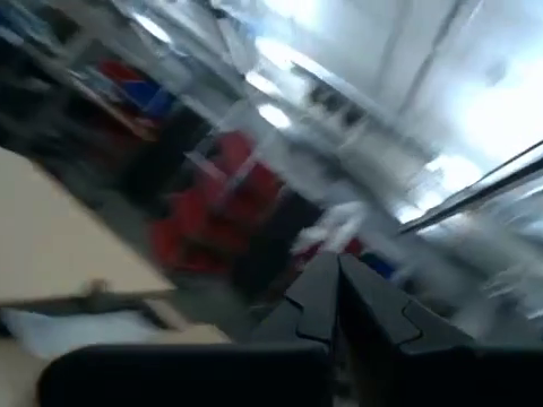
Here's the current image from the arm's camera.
I need to know: is the spot at (x=126, y=78) nearer the camera than the spot at (x=11, y=369) is?
no

I need to know: is the spot at (x=282, y=256) nearer the camera than the spot at (x=192, y=43) is?
yes

I need to know: is the spot at (x=233, y=304) nearer the camera than the spot at (x=287, y=143) is?
yes

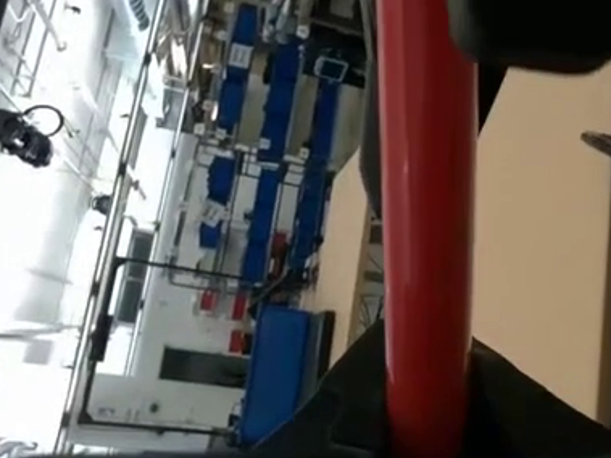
I need to know: is the spot at (x=331, y=384) nearer the camera than the spot at (x=165, y=273) is?
yes

I need to know: is the spot at (x=334, y=276) nearer the camera than the spot at (x=16, y=15) is?
yes

